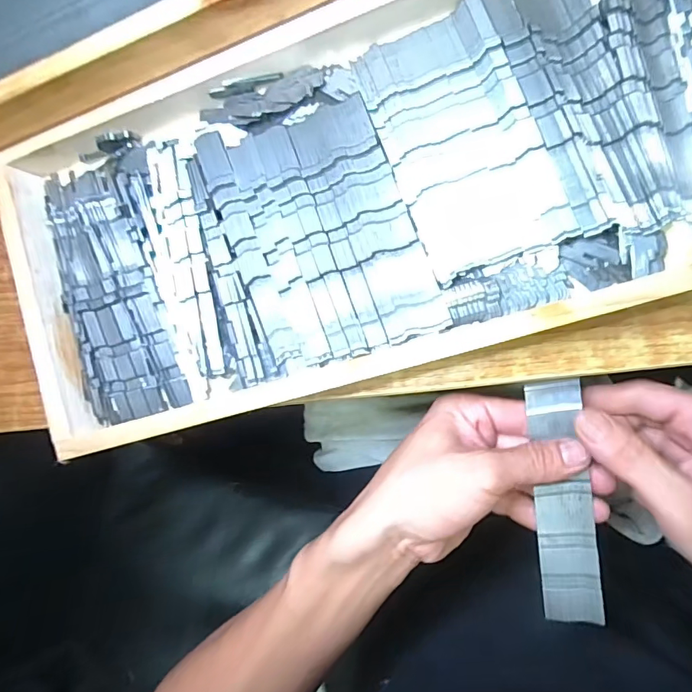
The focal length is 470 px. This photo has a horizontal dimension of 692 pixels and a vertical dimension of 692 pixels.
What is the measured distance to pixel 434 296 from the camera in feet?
0.833

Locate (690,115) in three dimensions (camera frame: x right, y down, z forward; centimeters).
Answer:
(17.4, -11.7, 21.6)

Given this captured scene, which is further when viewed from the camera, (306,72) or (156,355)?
(156,355)

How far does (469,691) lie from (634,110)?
0.344 m

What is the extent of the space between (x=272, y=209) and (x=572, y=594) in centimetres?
28.3

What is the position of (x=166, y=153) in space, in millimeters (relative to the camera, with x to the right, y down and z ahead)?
(-106, -117, 304)

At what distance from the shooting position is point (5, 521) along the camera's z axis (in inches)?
30.97

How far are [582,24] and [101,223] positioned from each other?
295mm

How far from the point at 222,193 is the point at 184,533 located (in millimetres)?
583

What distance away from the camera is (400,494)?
249 millimetres

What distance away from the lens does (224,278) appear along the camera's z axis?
29.0cm

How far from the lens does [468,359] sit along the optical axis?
0.261 m

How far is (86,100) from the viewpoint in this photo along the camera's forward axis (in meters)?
0.286

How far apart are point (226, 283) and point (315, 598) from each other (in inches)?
7.34

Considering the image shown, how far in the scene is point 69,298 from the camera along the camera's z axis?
1.079 ft

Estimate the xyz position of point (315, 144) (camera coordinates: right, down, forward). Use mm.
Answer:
(-15, -114, 272)

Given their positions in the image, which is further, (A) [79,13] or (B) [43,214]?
(B) [43,214]

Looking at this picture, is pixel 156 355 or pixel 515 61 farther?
pixel 156 355

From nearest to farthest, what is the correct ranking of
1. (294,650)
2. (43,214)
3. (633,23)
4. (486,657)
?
(633,23)
(294,650)
(486,657)
(43,214)

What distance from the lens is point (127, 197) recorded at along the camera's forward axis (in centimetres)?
31.3

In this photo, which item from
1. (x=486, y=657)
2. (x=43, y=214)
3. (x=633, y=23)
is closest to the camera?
(x=633, y=23)

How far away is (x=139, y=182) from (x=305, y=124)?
114 mm

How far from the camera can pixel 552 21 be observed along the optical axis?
0.748 ft
